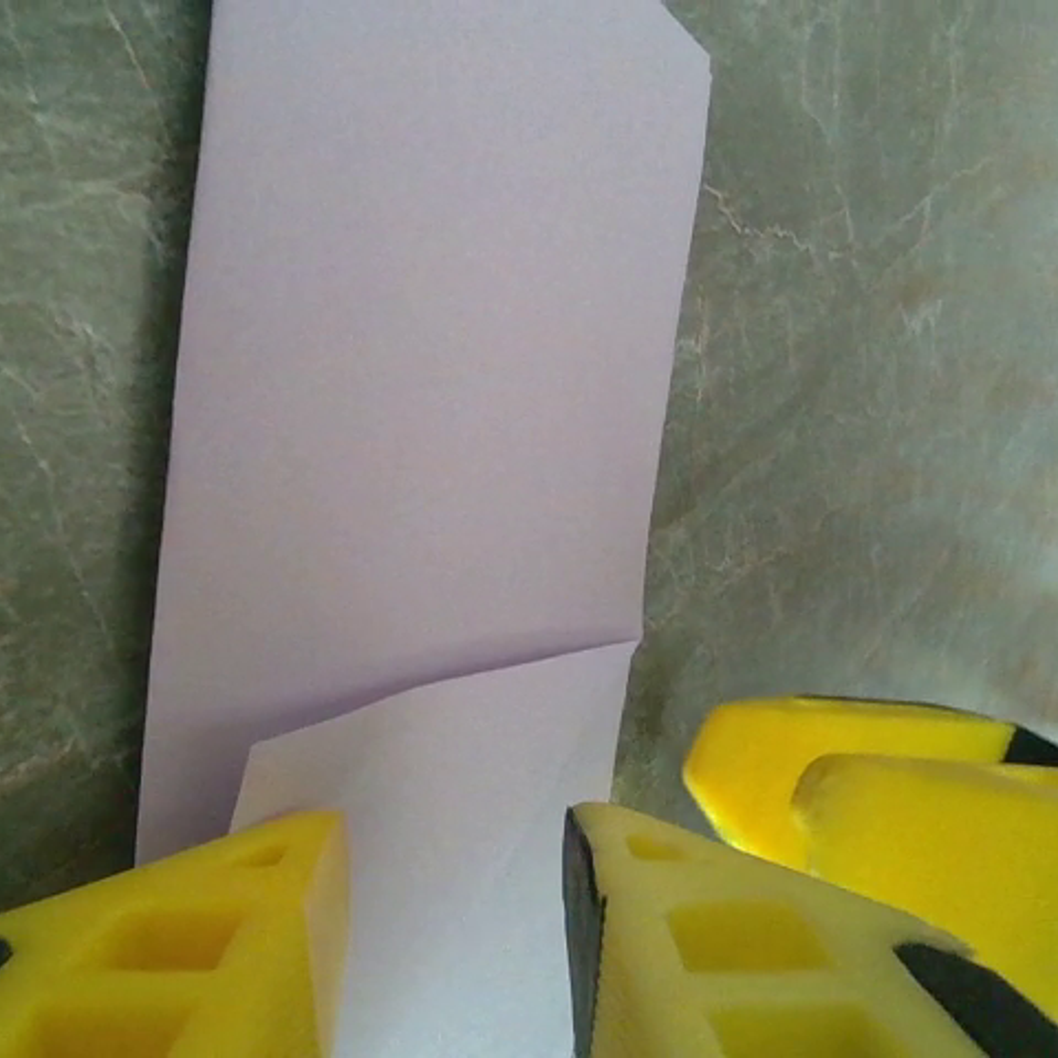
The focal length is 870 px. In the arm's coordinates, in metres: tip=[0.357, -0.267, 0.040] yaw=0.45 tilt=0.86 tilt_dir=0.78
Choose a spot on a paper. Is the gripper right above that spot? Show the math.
Paper: at (446, 197)
Spot straight below the gripper: (331, 788)
Offset right in the image ≈ 0.025 m
Offset up in the image ≈ 0.072 m
Image right, in the arm's axes = (cos(yaw), sin(yaw)) = (cos(0.45), sin(0.45)) = (0.900, 0.435)
Image up, in the arm's axes = (-sin(yaw), cos(yaw)) = (-0.435, 0.900)
Move = offset right * image right + offset up * image up = 0.025 * (0.900, 0.435) + 0.072 * (-0.435, 0.900) = (-0.009, 0.076) m
New position = tip + move = (0.357, -0.267) + (-0.009, 0.076) = (0.348, -0.191) m
Distance to move = sqrt((-0.009)^2 + 0.076^2) = 0.077 m
Lined up (within 0.02 m)? 0.077 >= 0.02, so no
